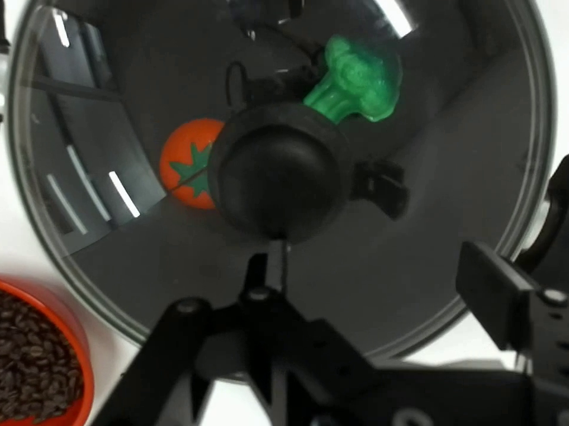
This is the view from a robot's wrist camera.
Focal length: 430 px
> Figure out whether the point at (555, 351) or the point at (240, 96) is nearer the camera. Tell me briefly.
I'd say the point at (555, 351).
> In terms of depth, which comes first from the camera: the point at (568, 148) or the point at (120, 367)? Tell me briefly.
The point at (568, 148), by the look of it.
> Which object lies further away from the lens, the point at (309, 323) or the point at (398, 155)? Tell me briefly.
The farther one is the point at (398, 155).
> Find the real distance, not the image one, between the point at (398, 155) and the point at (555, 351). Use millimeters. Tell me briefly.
The distance is about 201 millimeters.
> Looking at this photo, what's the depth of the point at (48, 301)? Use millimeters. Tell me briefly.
307 millimeters or so.
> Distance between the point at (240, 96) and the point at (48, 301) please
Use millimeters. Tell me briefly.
Close to 195 millimeters.
